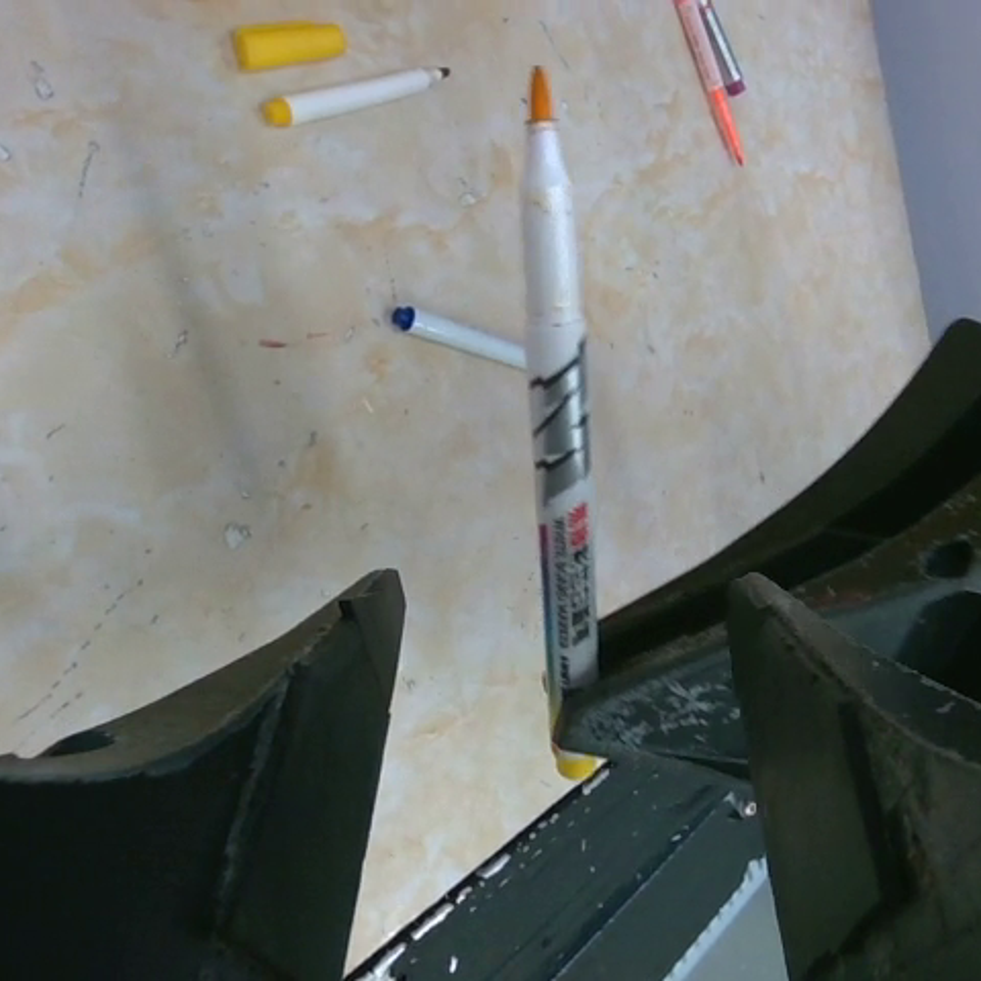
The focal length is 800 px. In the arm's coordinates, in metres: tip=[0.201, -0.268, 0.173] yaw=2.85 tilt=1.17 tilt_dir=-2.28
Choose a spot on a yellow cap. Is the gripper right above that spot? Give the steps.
Yellow cap: pixel (262, 45)
Going straight down, the gripper lands at: (567, 594)
Error right in the picture: about -0.013 m
Error up in the picture: about 0.185 m
Picture right, in the arm's axes = (cos(yaw), sin(yaw)) = (cos(2.85), sin(2.85)) = (-0.958, 0.287)
Picture up, in the arm's axes = (-sin(yaw), cos(yaw)) = (-0.287, -0.958)
Move = error right * picture right + error up * picture up = -0.013 * (-0.958, 0.287) + 0.185 * (-0.287, -0.958) = (-0.041, -0.181) m
Goal = tip + move = (0.201, -0.268) + (-0.041, -0.181) = (0.160, -0.449) m
Distance to move = sqrt((-0.041)^2 + (-0.181)^2) = 0.186 m
Lined up (within 0.02 m)? 0.186 >= 0.02, so no
